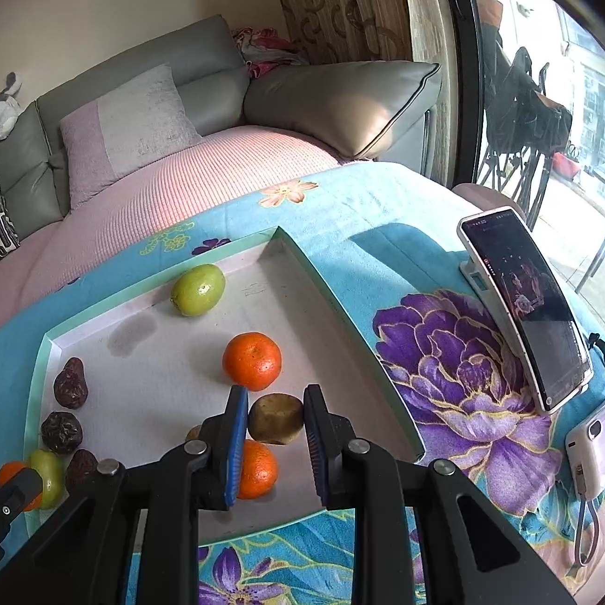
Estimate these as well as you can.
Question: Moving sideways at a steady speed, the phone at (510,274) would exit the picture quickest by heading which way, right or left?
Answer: right

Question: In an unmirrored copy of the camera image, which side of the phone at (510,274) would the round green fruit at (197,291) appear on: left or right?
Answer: left

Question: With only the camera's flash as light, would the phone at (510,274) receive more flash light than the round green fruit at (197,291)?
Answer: yes

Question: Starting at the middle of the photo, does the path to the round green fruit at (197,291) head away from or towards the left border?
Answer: towards

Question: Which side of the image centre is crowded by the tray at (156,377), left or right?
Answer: left

